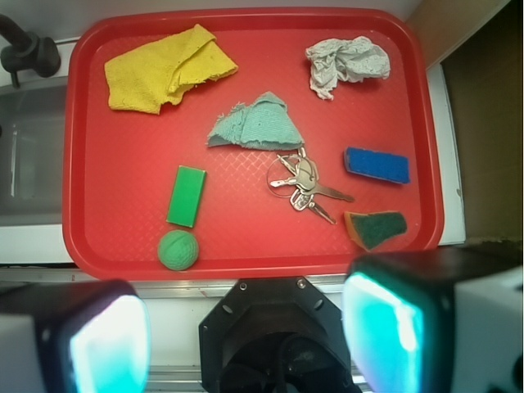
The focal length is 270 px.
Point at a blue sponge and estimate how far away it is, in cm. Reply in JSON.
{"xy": [377, 164], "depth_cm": 27.9}
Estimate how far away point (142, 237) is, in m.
0.290
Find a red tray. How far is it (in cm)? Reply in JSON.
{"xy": [82, 164], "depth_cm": 29.3}
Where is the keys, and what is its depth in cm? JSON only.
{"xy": [304, 184], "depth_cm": 29.3}
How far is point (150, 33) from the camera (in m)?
0.308
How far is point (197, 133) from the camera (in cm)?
30.0
